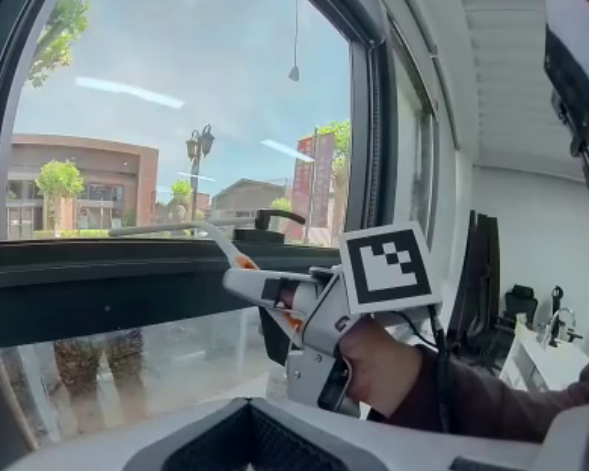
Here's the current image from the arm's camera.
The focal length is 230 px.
Query: Is the spot at (x=349, y=154) nearer the camera than the spot at (x=98, y=258) is?
Result: no
Query: How far off is the spot at (x=98, y=258) from the spot at (x=191, y=293)? Give it in cm. Roughly is fine.
Result: 12 cm
Query: Let me know whether the spot at (x=191, y=293) is farther from the camera than 46 cm.
Result: no
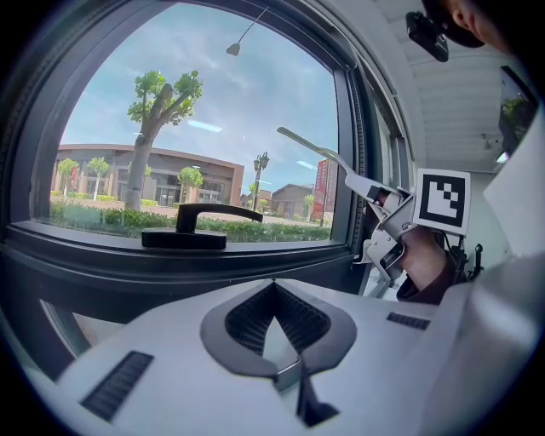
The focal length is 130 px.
Query: Is the spot at (x=266, y=159) nearer the camera than the spot at (x=359, y=168) is?
Result: yes
Query: How far off is the spot at (x=268, y=164) from the spot at (x=345, y=207)? Give it in cm. Roughly is fine.
Result: 26 cm
Query: Let me know whether the spot at (x=268, y=164) is farther from the camera than 13 cm.
Result: yes
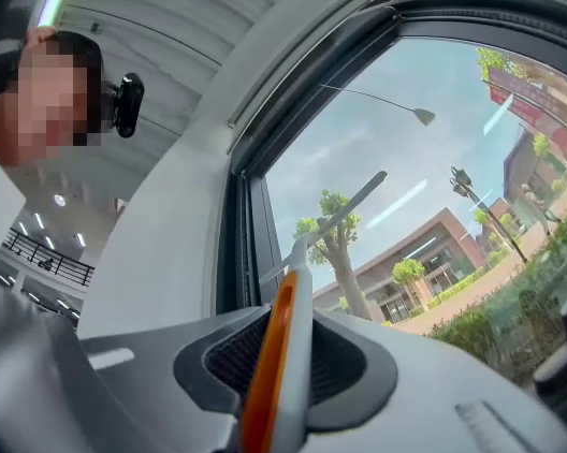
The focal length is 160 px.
Query: Is the spot at (x=194, y=243) nearer the camera than the spot at (x=162, y=259) is?
Result: no
Query: How far off is the spot at (x=189, y=318) from the spot at (x=259, y=146)? Give it in cm. Roughly is fine.
Result: 54 cm
Query: Let me know whether the spot at (x=189, y=318) is farther from the camera than 12 cm.
Result: yes
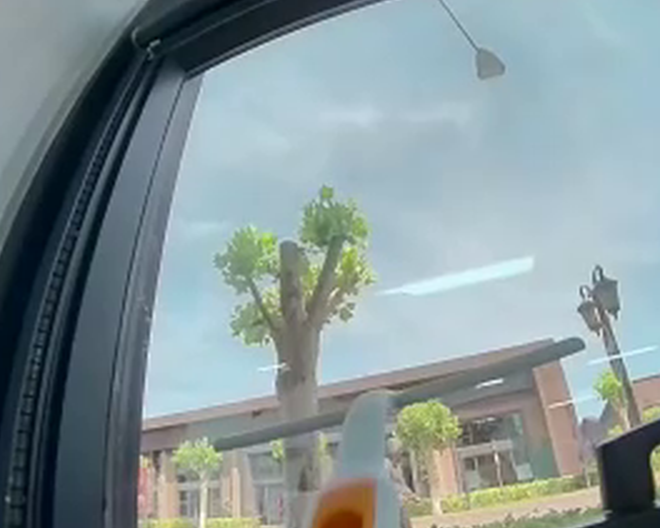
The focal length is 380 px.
Query: Is the spot at (x=48, y=269) nearer the camera than the spot at (x=96, y=213) is?
Result: yes
Query: How far off is the spot at (x=21, y=183) from the spot at (x=116, y=356)? Give it in cm. Roughly is fine.
Result: 23 cm
Query: Let me know whether the spot at (x=138, y=56) is farther from the camera than 30 cm.
Result: yes
